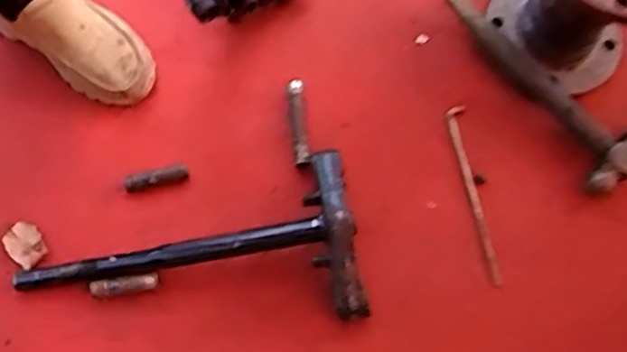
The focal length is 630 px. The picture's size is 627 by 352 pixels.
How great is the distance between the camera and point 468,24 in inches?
33.78

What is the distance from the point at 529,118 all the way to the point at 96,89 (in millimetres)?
568

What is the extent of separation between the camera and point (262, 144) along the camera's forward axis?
819 millimetres

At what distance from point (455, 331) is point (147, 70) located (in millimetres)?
516

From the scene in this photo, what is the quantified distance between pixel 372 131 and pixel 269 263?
0.21 meters

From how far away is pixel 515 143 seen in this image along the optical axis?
0.82 m

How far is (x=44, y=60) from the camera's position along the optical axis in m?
0.86

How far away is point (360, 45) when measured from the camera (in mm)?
873

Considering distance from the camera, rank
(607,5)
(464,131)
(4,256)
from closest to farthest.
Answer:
(607,5) < (4,256) < (464,131)

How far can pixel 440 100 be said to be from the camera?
0.84m

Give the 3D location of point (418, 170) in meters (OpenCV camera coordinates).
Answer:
(0.135, -0.008, 0.813)

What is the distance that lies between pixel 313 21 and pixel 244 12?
0.332ft

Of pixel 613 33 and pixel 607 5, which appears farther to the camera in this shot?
pixel 613 33

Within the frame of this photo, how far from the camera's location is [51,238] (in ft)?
2.54

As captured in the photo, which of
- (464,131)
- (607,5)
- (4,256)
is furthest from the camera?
(464,131)

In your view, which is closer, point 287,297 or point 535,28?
point 287,297

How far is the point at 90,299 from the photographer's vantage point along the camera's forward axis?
2.494ft

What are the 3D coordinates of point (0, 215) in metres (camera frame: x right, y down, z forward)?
(-0.384, 0.048, 0.777)

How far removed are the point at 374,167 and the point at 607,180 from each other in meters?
0.29

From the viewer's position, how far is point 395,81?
849 millimetres

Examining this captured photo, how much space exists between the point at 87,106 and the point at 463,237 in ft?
1.71

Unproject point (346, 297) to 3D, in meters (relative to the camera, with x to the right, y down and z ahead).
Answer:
(0.037, 0.136, 0.711)
